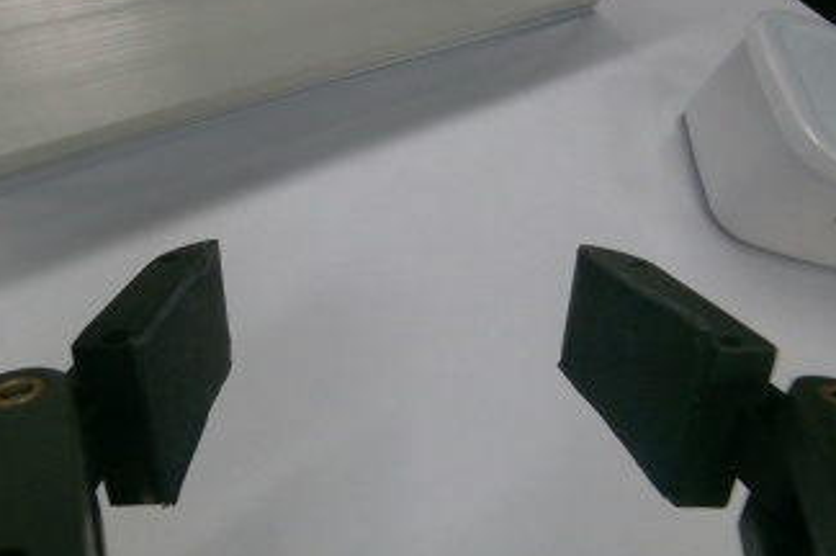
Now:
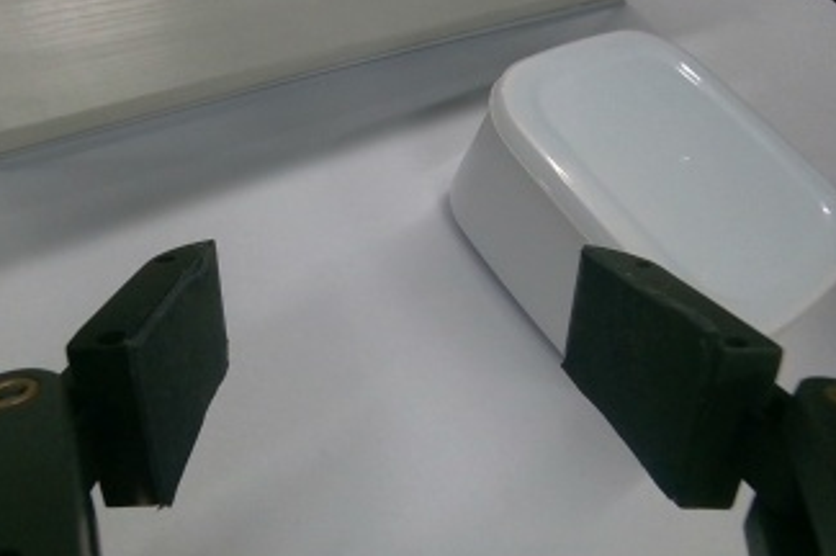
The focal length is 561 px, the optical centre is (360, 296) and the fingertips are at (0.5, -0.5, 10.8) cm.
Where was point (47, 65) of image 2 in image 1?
[24, 96]
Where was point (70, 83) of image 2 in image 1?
[48, 112]
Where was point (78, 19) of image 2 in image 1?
[55, 50]
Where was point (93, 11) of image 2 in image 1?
[70, 42]
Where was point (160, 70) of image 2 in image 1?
[138, 95]
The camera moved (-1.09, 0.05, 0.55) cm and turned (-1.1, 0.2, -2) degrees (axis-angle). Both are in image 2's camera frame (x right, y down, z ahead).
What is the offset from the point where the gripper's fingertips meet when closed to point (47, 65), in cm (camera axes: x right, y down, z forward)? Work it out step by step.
Same point in image 1: (24, 96)
Lens distortion: small
Without the rotation = (24, 96) rotated by (1.1, -0.2, 2) degrees = (26, 72)
Shift in x = 26 − 47 = -21 px
Pixels from centre = 26 − 360 = -334 px
Depth = (focal length × move right − pixels from centre × move ahead) / shift = (561 × (-1.09) − (-334) × 0.55) / (-21) = (-611.49 − (-183.7)) / (-21) = -427.79 / (-21) = 20.4 cm
Right of the camera ≈ -11.6 cm
Down from the camera ≈ -8.5 cm
From the fingertips = (right, down, depth) − fingertips = (-11.6, -8.5, 20.4) − (0.5, -0.5, 10.8) = (-12.1, -8.0, 9.6) cm
Would closing now pinch that exact spot? no
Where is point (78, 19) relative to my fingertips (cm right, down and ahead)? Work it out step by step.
Same point in image 1: (55, 50)
Lens distortion: small
Without the rotation = (55, 50) rotated by (1.1, -0.2, 2) degrees = (59, 26)
Shift in x = 59 − 78 = -19 px
Pixels from centre = 59 − 360 = -301 px
Depth = (focal length × move right − pixels from centre × move ahead) / shift = (561 × (-1.09) − (-301) × 0.55) / (-19) = (-611.49 − (-165.55)) / (-19) = -445.94 / (-19) = 23.5 cm
Right of the camera ≈ -12.0 cm
Down from the camera ≈ -11.8 cm
From the fingertips = (right, down, depth) − fingertips = (-12.0, -11.8, 23.5) − (0.5, -0.5, 10.8) = (-12.5, -11.3, 12.7) cm
Would closing now pinch that exact spot? no
